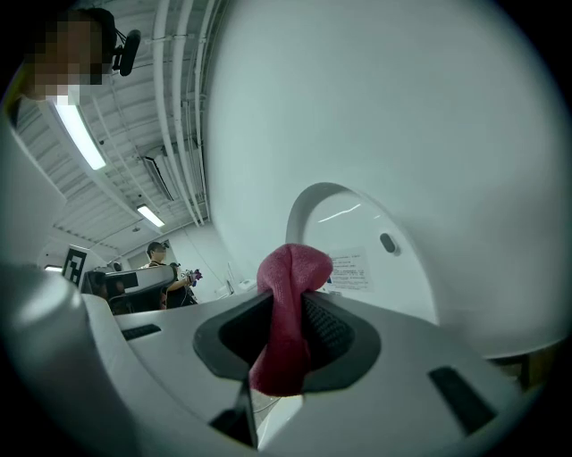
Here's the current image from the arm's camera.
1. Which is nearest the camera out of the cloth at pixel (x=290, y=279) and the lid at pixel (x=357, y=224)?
The cloth
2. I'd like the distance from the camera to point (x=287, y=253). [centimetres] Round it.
About 12cm
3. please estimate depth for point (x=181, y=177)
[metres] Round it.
About 1.90m
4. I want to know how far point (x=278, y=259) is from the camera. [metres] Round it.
About 0.11m
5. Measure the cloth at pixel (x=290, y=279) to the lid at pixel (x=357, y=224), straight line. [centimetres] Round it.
About 23cm
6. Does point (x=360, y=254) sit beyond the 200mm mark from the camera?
Yes
